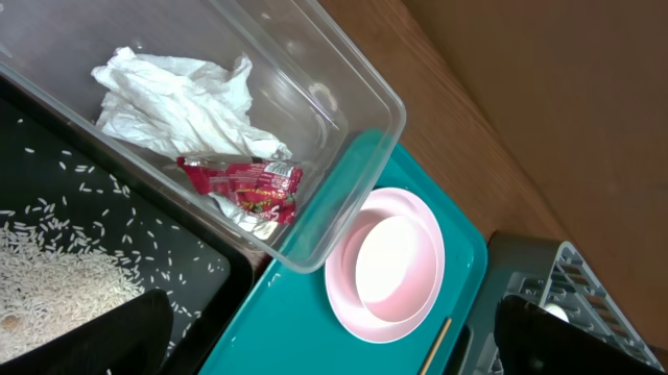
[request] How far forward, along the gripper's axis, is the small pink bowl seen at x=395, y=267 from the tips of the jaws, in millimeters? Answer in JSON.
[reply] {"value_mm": 277}
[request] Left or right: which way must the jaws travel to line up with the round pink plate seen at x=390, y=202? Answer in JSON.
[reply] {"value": "right"}
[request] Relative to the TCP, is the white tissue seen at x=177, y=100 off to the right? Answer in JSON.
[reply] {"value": false}
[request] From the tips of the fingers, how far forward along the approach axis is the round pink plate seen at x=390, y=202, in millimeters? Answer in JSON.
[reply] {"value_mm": 303}
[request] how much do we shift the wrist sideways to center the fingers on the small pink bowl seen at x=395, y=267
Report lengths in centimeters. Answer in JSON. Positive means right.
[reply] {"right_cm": 7.6}
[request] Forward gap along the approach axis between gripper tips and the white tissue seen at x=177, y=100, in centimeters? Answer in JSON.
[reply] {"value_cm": 20.3}
